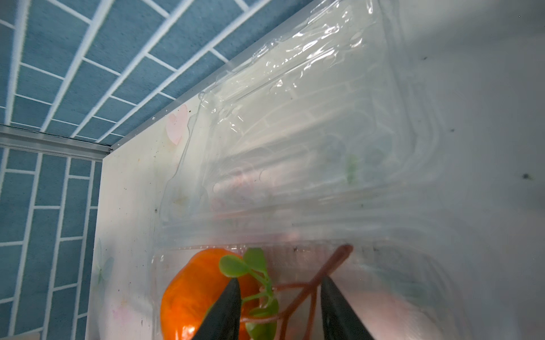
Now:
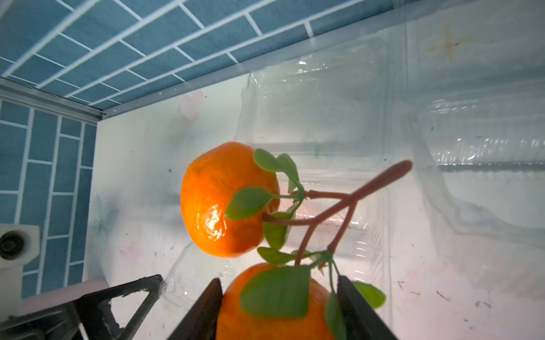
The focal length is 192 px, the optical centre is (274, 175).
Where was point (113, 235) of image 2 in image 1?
[108, 289]
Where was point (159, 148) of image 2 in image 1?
[148, 182]
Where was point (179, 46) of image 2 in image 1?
[150, 52]
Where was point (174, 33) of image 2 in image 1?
[138, 34]
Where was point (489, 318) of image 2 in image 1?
out of view
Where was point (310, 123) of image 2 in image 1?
[335, 123]
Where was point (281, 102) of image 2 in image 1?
[283, 98]
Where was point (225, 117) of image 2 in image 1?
[212, 134]
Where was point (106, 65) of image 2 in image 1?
[88, 94]
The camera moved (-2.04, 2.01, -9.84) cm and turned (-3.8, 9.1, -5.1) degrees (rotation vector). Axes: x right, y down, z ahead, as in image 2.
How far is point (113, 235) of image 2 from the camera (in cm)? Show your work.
Match in image 1: (108, 289)
Lens distortion: small, but non-square pixels can throw off triangulation
Depth ≈ 38.2 cm
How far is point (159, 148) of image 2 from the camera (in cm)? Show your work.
Match in image 1: (148, 182)
Lens distortion: small
With the camera's turn undone = (148, 182) rotated by (3.8, -9.1, 5.1) degrees = (99, 155)
Disparity in x = 99 - 159 = -60 px
Pixels from centre = 99 - 274 = -175 px
Depth = (focal length · move right - pixels from centre · move ahead) / disparity = (192 · (-2.04) - (-175) · (-9.84)) / (-60) = (-391.68 - 1722) / (-60) = -2113.68 / (-60) = 35.2 cm
